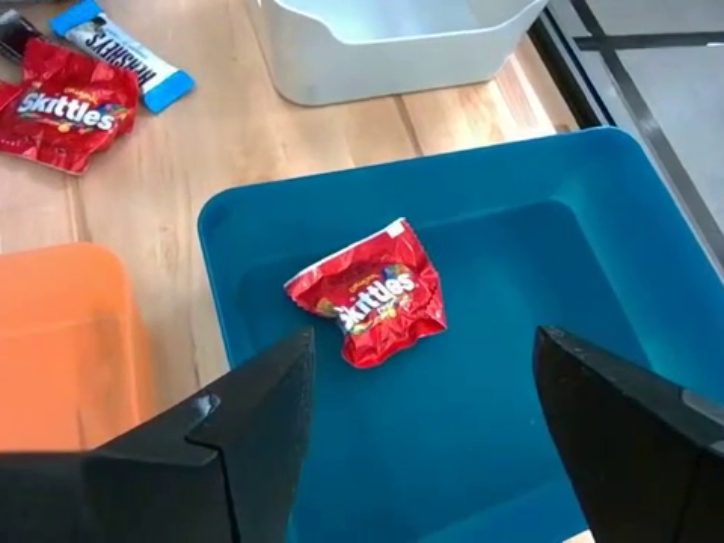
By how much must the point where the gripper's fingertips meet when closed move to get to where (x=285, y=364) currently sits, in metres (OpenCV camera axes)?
(-0.030, -0.002, -0.026)

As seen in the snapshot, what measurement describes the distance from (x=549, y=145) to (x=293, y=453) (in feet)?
0.82

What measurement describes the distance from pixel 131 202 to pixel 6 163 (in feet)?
0.24

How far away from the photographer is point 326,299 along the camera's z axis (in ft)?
0.87

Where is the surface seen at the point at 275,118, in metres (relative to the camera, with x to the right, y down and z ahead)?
(-0.057, -0.102, 0.331)

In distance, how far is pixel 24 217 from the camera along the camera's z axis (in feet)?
0.92

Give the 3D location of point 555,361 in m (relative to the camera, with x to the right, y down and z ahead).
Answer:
(0.038, 0.017, 0.093)

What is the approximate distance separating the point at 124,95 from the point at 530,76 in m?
0.29

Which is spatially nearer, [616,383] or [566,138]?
[616,383]

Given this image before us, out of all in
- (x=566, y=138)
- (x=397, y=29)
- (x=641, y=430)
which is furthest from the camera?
(x=397, y=29)

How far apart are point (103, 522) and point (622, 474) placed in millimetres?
70

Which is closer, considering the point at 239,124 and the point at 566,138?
the point at 566,138

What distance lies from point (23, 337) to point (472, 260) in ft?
0.81

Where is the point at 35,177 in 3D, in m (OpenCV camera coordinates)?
(-0.186, -0.054, 0.290)

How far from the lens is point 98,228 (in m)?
0.28

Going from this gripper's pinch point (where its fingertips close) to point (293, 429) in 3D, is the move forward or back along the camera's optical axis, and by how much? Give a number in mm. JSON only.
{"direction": "back", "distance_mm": 24}

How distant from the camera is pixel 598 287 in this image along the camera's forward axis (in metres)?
0.31

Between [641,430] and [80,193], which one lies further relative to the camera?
[80,193]

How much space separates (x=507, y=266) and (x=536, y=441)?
10.7 cm

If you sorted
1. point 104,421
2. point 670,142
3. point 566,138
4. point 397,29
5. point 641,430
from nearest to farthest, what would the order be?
point 641,430 < point 104,421 < point 566,138 < point 397,29 < point 670,142

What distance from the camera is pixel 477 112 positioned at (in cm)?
36.1

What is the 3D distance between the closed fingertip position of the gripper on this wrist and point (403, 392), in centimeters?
16.9

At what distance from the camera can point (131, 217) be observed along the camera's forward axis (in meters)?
0.29

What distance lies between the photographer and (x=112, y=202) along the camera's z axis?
29.0 centimetres

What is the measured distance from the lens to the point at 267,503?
0.07 m

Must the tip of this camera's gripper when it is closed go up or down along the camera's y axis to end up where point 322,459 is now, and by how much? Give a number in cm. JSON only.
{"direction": "down", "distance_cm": 7.7}

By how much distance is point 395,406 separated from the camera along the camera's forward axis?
0.873 feet
